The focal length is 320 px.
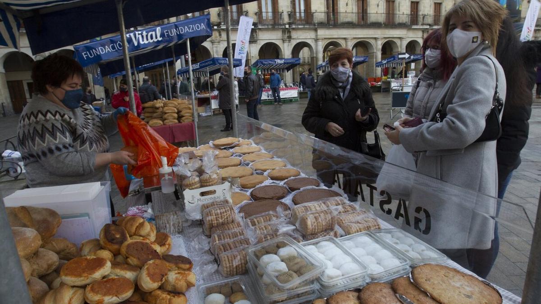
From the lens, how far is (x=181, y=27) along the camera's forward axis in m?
5.46

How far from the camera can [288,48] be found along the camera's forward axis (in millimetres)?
30328

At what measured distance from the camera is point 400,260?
1358 millimetres

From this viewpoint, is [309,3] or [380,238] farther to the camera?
[309,3]

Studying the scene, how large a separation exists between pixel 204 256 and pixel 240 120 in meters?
3.41

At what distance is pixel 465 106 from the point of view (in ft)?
5.25

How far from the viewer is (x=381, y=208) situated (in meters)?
2.10

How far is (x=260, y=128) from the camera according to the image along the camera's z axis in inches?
160

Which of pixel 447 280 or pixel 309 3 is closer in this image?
pixel 447 280

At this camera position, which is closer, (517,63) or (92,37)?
(517,63)

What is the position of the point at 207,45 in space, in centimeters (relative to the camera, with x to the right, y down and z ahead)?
(-556, -940, 2797)

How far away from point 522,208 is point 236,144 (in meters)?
3.08

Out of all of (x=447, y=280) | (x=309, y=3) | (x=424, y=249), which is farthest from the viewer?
(x=309, y=3)

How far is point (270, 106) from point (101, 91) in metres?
14.3

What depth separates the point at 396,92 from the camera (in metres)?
9.97

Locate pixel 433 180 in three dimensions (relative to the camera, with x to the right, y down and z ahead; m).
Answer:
(0.87, 0.15, 1.69)

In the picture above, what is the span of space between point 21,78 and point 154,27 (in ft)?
81.4

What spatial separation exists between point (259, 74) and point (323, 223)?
15687 millimetres

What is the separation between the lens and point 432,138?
5.61 ft

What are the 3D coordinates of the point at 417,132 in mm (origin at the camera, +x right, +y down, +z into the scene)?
(834, -112, 1794)

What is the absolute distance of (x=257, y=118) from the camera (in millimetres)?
11453

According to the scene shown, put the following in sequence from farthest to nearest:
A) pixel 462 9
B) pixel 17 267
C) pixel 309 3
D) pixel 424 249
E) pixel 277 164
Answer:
pixel 309 3
pixel 277 164
pixel 462 9
pixel 424 249
pixel 17 267

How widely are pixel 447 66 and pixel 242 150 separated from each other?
2196 mm
